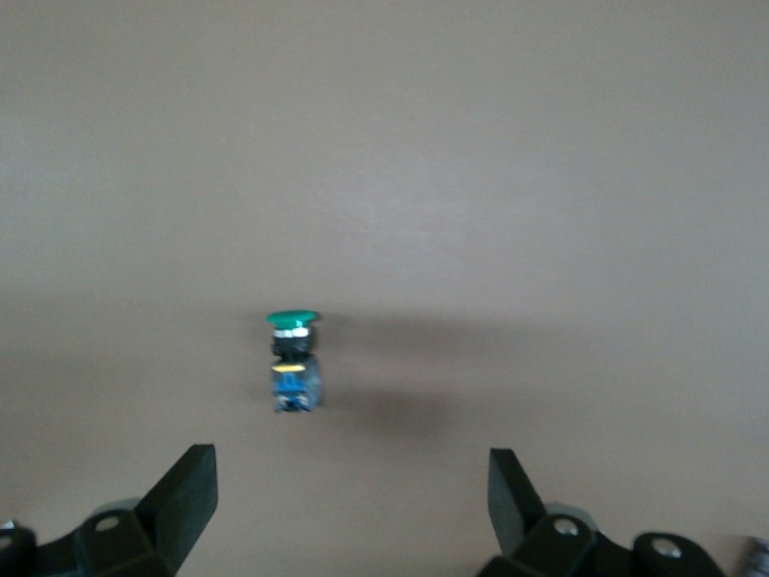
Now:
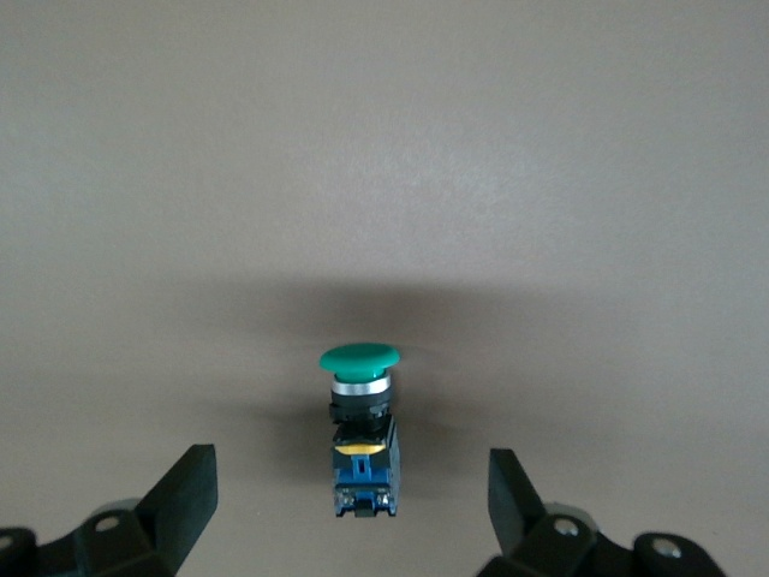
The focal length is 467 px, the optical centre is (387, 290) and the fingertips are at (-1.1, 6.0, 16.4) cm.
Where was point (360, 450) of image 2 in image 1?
[287, 368]
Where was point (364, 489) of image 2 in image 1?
[291, 395]
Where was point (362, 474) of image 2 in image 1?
[289, 385]
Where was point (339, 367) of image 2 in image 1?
[276, 320]
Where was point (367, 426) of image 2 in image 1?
[294, 357]
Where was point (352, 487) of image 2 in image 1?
[284, 393]
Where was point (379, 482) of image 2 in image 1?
[299, 390]
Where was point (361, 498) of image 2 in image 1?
[289, 401]
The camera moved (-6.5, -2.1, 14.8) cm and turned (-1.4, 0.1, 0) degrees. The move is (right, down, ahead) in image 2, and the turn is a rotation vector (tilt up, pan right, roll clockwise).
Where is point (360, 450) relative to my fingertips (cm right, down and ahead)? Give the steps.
Match in image 1: (287, 368)
Lens distortion: small
Corrected for the turn = (287, 368) rotated by (1.4, -0.1, 0) degrees = (287, 356)
Disparity in y = 356 - 450 = -94 px
Pixels from centre = 356 - 290 = 66 px
Depth = (focal length * move down - pixels from centre * move ahead) / disparity = (467 * (-2.1) - 66 * 14.8) / (-94) = (-980.7 - 976.8) / (-94) = -1957.5 / (-94) = 20.8 cm
Right of the camera = (x - centre x) * depth / focal length = (360 - 387) * 20.8 / 467 = -1.2 cm
Down from the camera = (y - centre y) * depth / focal length = (450 - 290) * 20.8 / 467 = 7.1 cm
From the fingertips = (right, down, depth) - fingertips = (-1.2, 7.1, 20.8) - (-1.1, 6.0, 16.4) = (-0.1, 1.1, 4.4) cm
Between the fingers? no
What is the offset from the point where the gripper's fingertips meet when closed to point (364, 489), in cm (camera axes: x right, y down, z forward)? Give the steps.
Match in image 1: (291, 395)
Lens distortion: small
Corrected for the turn = (291, 395) rotated by (1.4, -0.1, 0) degrees = (291, 383)
Disparity in y = 383 - 489 = -106 px
Pixels from centre = 383 - 290 = 93 px
Depth = (focal length * move down - pixels from centre * move ahead) / disparity = (467 * (-2.1) - 93 * 14.8) / (-106) = (-980.7 - 1376.4) / (-106) = -2357.1 / (-106) = 22.2 cm
Right of the camera = (x - centre x) * depth / focal length = (364 - 387) * 22.2 / 467 = -1.1 cm
Down from the camera = (y - centre y) * depth / focal length = (489 - 290) * 22.2 / 467 = 9.5 cm
From the fingertips = (right, down, depth) - fingertips = (-1.1, 9.5, 22.2) - (-1.1, 6.0, 16.4) = (0.0, 3.5, 5.8) cm
Between the fingers? no
